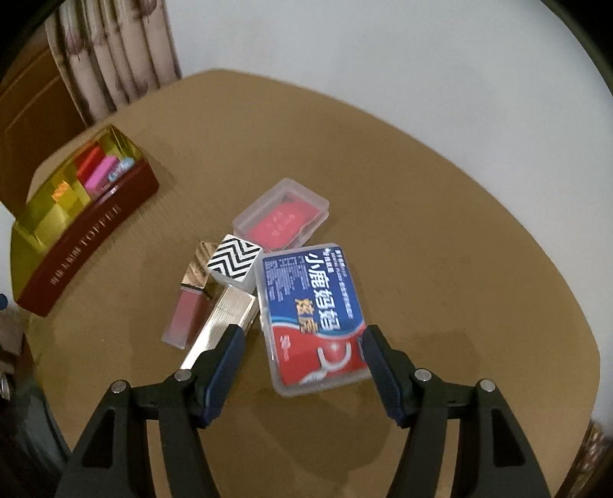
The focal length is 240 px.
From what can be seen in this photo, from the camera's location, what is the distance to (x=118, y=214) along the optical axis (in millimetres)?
182

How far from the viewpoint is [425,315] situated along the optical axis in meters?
0.156

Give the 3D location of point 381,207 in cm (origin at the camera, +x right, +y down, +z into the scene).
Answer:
(7.1, -5.1, 20.2)

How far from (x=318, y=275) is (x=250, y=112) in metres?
0.290

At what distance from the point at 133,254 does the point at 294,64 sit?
0.418 meters

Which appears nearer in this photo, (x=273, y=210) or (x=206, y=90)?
(x=273, y=210)

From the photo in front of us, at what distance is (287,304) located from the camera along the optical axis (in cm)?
12.2

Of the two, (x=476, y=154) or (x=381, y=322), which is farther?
(x=476, y=154)

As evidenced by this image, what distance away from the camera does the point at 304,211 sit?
17.8 centimetres

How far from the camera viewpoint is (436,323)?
0.154 m

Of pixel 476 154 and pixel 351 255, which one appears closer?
pixel 351 255

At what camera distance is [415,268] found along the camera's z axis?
0.174 metres

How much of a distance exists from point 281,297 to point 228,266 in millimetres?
39

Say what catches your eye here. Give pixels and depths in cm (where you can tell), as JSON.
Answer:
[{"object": "zigzag cube", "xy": [235, 261], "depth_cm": 13.8}, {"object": "red card", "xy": [284, 219], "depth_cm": 17.4}, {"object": "clear blue-and-red labelled box", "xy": [312, 314]}, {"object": "pink tube", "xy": [188, 303], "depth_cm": 13.8}, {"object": "round brown table", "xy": [460, 238], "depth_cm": 19.1}, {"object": "gold bar", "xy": [220, 326]}]

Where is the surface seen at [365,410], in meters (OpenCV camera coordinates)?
(0.040, 0.095, 0.128)

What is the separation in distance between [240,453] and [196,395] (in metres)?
0.089

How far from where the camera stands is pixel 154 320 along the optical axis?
0.145 metres

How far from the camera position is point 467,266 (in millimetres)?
177
